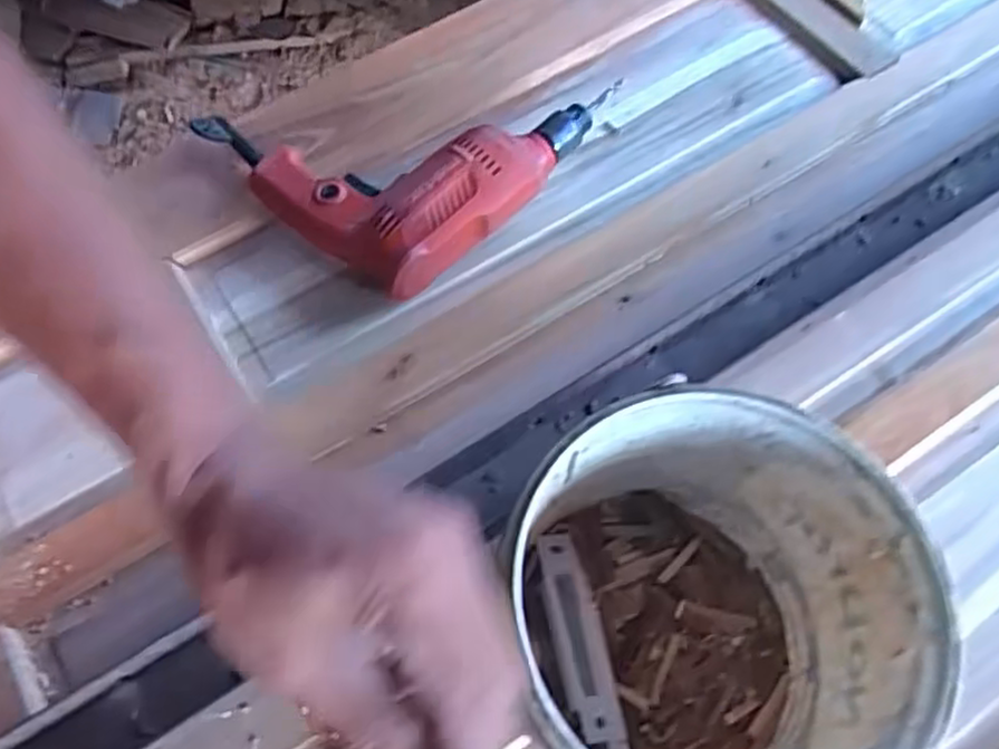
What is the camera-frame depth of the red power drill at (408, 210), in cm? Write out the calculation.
Edge pixels: (188, 124), (619, 86)
Physical span across the line of sight: about 35.1 cm
Apparent span = sqrt((619 - 188)^2 + (124 - 86)^2) = 433 px
Focal length: about 790 px
Distance = focal length * physical span / apparent span = 790 * 35.1 / 433 = 64.0 cm
